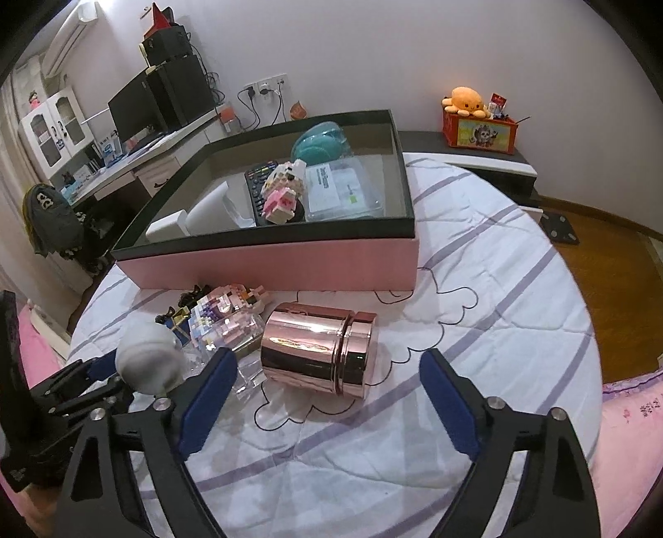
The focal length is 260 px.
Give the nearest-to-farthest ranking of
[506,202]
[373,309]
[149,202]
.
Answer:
[373,309] < [506,202] < [149,202]

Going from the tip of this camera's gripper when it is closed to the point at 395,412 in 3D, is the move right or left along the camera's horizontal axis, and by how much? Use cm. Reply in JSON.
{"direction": "right", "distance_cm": 3.6}

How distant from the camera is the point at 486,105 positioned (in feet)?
2.704

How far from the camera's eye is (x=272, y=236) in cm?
15.0

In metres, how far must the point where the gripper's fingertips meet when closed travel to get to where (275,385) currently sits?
0.044

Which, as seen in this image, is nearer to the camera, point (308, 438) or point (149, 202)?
point (308, 438)

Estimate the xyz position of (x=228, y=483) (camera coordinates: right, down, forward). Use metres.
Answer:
(-0.057, 0.117, 0.107)

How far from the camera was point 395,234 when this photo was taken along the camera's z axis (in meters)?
0.134

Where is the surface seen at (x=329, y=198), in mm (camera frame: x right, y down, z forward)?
(2, -65, 189)

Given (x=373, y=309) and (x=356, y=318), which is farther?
(x=373, y=309)

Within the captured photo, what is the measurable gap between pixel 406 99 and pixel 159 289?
1271mm

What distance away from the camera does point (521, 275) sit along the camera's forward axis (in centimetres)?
14.8

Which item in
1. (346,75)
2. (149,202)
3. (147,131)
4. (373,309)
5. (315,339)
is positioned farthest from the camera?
(147,131)

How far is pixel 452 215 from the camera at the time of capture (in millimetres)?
197

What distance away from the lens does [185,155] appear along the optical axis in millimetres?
893

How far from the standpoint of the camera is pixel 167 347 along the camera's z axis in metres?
0.117

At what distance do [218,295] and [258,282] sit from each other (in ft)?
0.105

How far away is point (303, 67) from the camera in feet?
2.934

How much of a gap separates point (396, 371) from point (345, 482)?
0.069 meters

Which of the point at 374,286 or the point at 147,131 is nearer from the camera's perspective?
the point at 374,286

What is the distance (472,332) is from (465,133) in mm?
1083

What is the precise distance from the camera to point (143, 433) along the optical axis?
0.050m

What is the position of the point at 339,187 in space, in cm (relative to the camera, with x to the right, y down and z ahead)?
(1.0, -7.8, 19.6)

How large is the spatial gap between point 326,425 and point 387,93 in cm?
131.1

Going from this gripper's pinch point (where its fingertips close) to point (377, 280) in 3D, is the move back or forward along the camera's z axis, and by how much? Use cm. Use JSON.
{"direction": "forward", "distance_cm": 3.5}

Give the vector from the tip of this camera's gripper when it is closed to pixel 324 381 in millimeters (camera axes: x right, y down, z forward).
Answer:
(-2, 9, -18)

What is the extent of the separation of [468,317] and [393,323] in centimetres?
5.0
